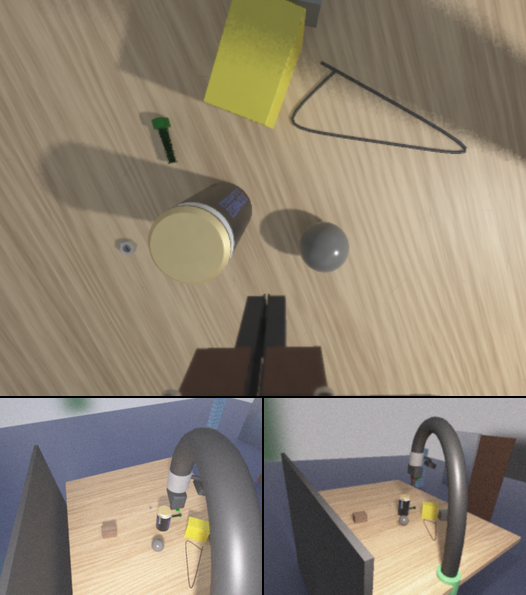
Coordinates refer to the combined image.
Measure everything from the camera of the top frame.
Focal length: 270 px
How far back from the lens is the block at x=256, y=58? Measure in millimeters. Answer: Approximately 211 mm.
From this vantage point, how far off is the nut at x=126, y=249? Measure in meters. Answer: Approximately 0.356 m.
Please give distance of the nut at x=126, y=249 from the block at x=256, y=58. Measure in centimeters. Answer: Approximately 28.1 cm.
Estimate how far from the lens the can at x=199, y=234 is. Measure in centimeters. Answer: Approximately 21.0 cm.
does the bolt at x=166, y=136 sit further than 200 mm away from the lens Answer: Yes.
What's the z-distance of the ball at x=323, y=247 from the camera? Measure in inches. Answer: Approximately 10.7 in.
